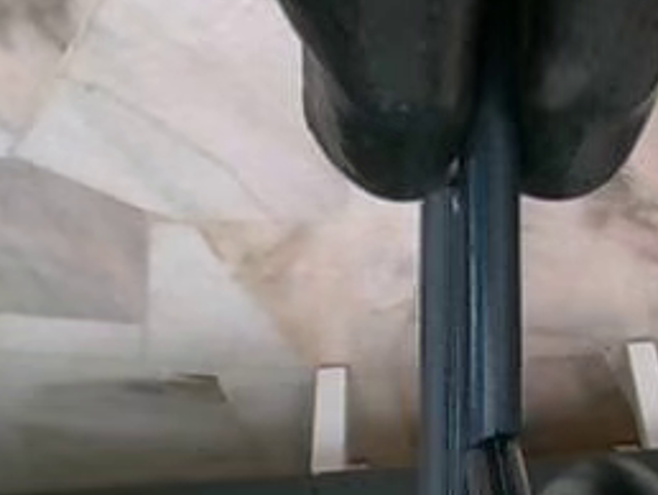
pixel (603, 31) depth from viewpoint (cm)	6.9
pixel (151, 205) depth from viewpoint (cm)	110.8
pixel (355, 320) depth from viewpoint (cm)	123.5
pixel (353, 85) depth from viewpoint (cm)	7.4
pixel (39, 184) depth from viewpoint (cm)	109.2
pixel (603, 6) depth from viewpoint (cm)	6.7
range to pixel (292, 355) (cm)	129.0
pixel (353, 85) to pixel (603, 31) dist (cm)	1.8
